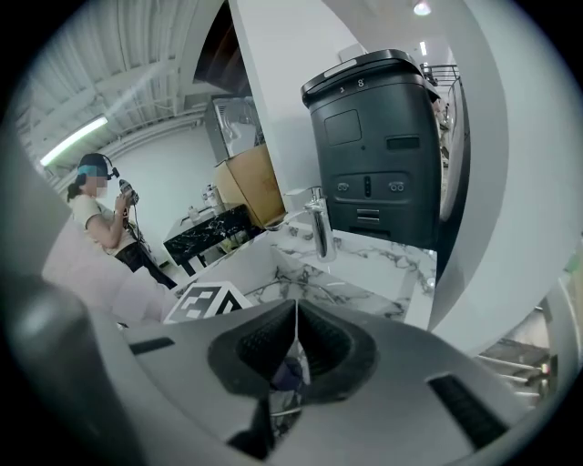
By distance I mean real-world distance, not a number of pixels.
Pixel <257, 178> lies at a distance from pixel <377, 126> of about 64.5 centimeters.
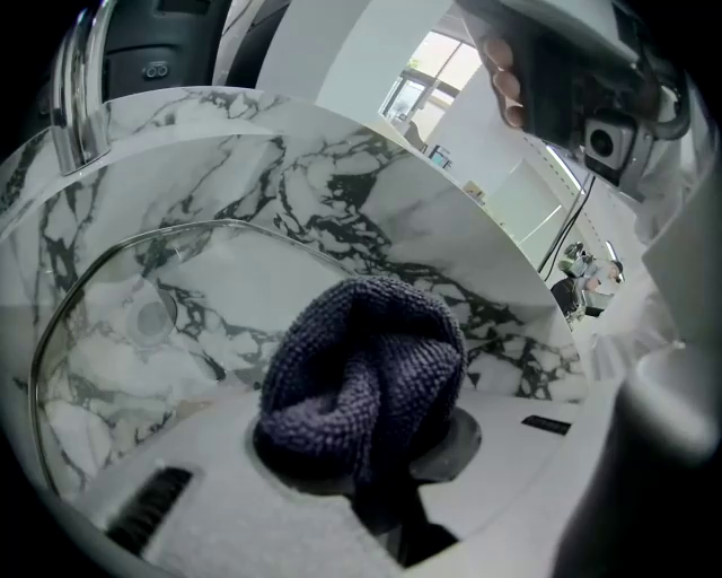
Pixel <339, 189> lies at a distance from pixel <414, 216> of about 7.9 centimeters.
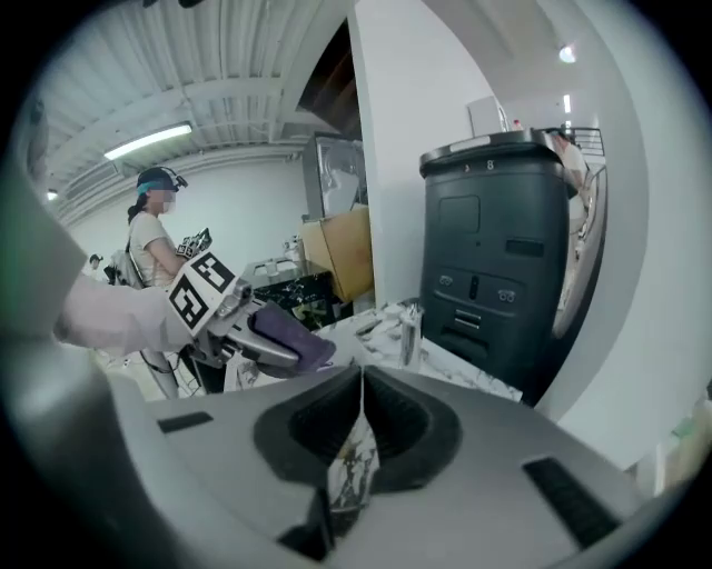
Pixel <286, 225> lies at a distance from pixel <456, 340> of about 332.5 centimeters.
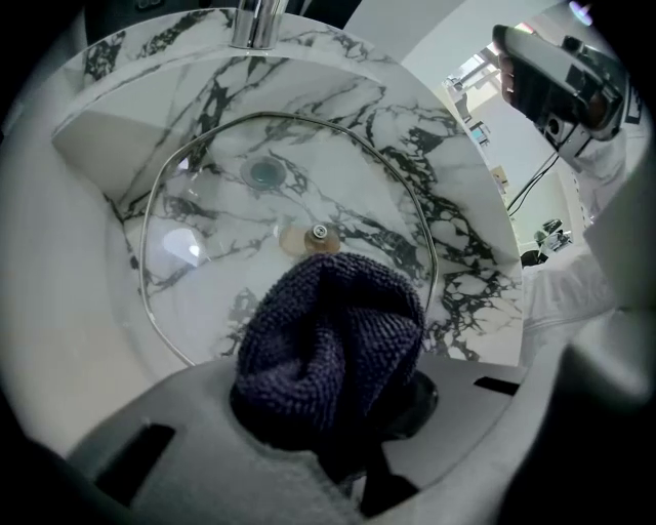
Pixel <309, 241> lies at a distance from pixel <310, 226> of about 2.6 centimeters.
